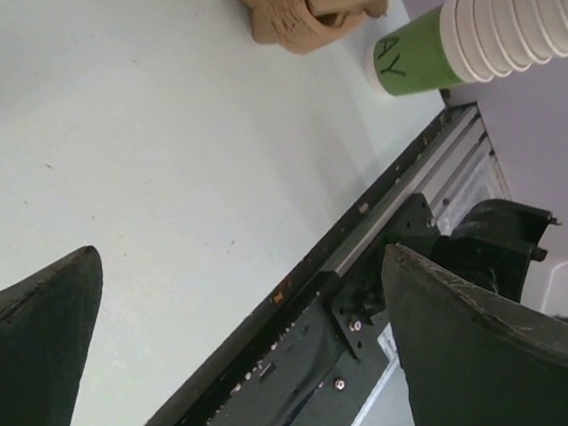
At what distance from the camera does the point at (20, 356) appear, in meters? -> 0.093 m, roughly.
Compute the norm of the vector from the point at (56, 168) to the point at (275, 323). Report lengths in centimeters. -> About 21.5 cm, straight-line.
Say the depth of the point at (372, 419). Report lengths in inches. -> I'd say 18.9 in.
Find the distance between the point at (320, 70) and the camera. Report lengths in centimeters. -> I'd estimate 48.1 cm.
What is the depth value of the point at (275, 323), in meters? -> Approximately 0.415 m.
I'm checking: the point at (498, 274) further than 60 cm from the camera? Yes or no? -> No.
